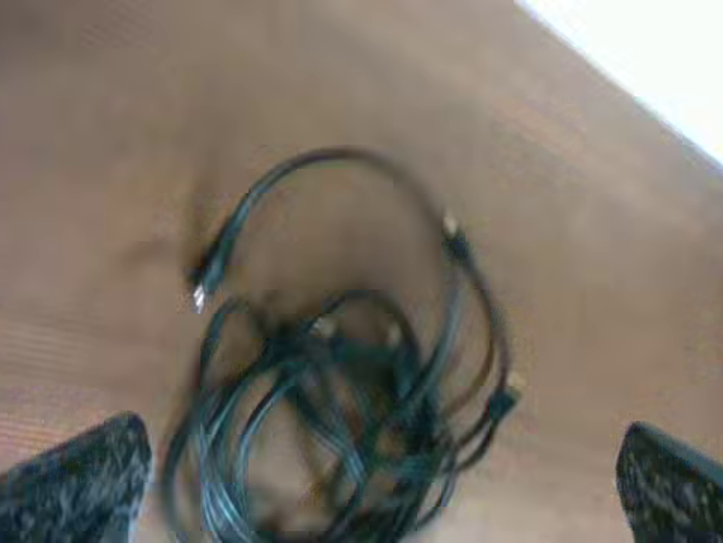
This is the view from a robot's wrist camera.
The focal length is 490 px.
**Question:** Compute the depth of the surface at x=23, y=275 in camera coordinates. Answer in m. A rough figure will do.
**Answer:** 0.22 metres

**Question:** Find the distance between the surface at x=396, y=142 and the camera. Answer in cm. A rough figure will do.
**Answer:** 34 centimetres

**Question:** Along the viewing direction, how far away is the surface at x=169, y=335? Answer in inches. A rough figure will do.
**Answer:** 10 inches

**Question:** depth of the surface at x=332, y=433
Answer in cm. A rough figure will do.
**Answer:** 28 centimetres

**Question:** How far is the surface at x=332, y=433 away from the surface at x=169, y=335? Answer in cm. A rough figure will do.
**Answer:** 10 centimetres

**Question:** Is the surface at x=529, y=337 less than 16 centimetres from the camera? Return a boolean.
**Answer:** false

